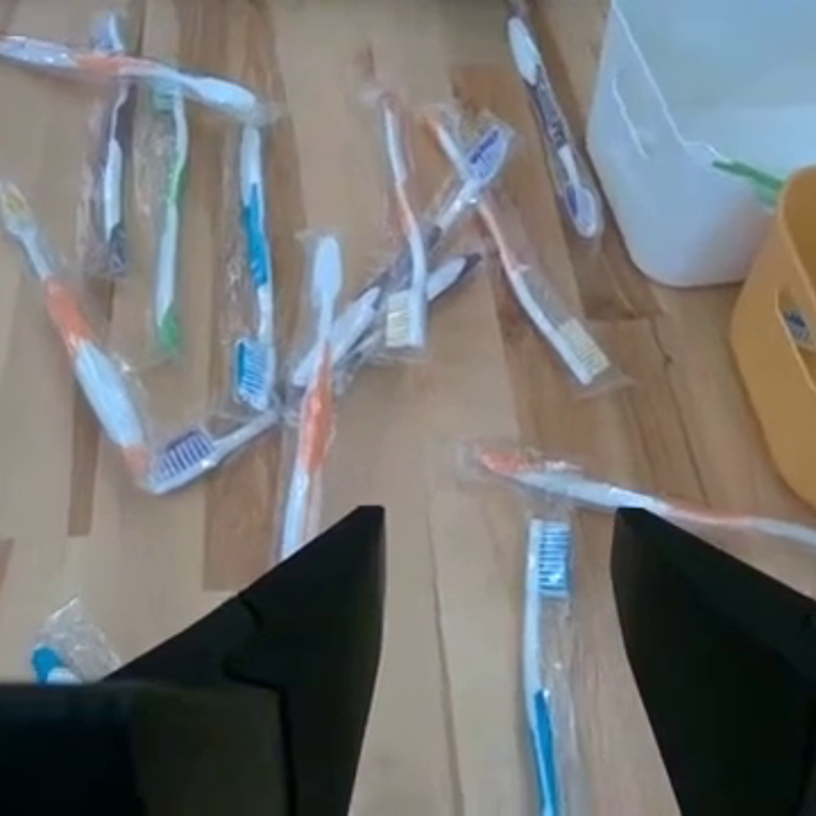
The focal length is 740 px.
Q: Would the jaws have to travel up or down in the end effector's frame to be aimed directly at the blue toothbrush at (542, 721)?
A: down
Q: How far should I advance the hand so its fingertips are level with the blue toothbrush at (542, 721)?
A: about 113 millimeters
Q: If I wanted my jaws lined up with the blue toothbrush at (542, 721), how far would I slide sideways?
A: right: 29 millimeters
